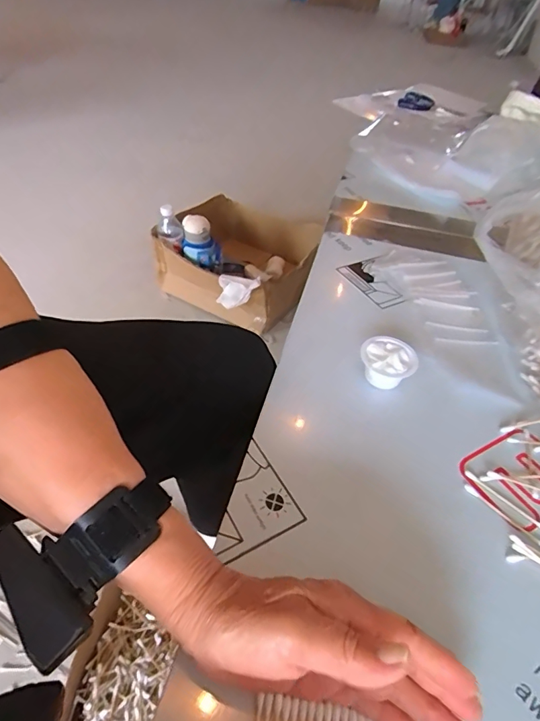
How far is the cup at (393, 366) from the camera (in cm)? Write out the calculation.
Endpoints: (362, 361), (418, 361)
Real size: about 5.6 cm
Size in pixels = 418 - 362 = 56 px
Focal length: about 440 px
Depth = focal length * real size / size in pixels = 440 * 5.6 / 56 = 44.0 cm
